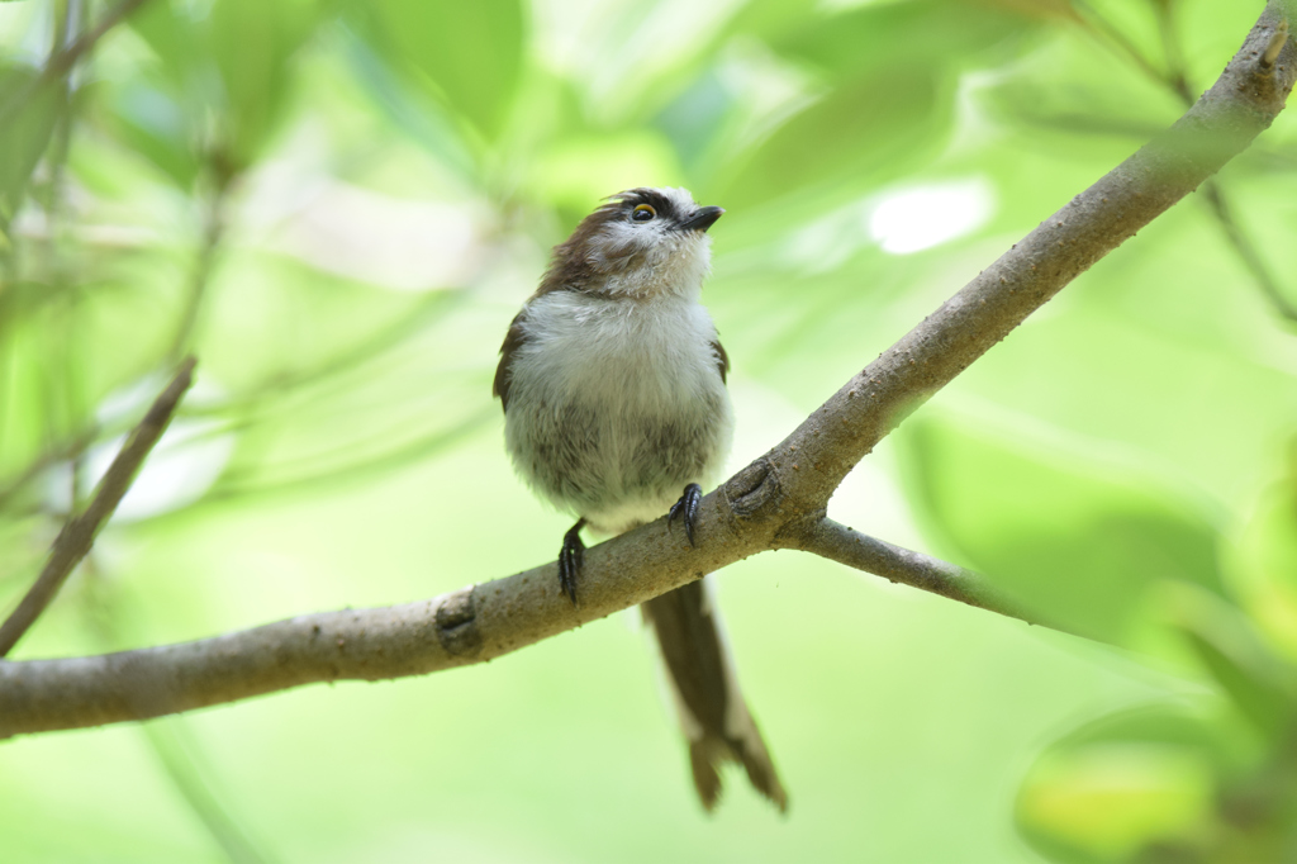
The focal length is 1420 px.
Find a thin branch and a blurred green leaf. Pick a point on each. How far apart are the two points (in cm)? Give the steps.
Thin branch: pixel (912, 569), depth ≈ 30.0 cm
Blurred green leaf: pixel (1058, 528), depth ≈ 25.4 cm
Offset in the image plane ≈ 2.1 cm
Depth offset = 30.0 − 25.4 = 4.6 cm
Straight-line distance = √(offset in the image plane² + depth offset²) = √(2.1² + 4.6²) = 5.1 cm
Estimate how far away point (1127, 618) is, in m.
0.254
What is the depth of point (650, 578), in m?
0.342
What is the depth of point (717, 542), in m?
0.325
